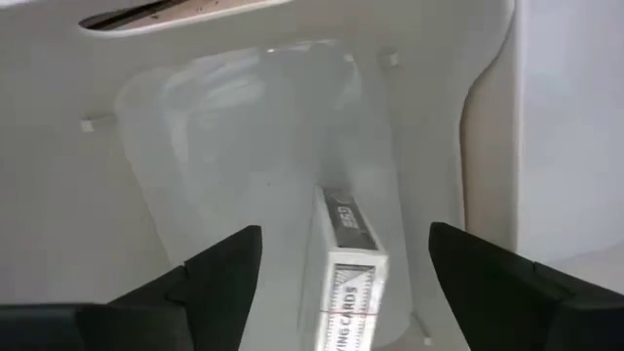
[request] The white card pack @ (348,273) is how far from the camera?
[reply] 8.7 cm
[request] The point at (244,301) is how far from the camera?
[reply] 8.9 cm
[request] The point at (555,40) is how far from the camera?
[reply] 13.7 cm
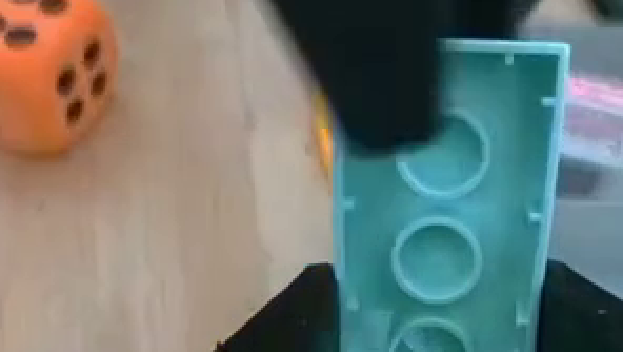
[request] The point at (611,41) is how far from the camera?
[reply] 42.6 cm
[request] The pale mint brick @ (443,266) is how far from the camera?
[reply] 9.9 cm
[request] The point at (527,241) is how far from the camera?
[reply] 9.6 cm
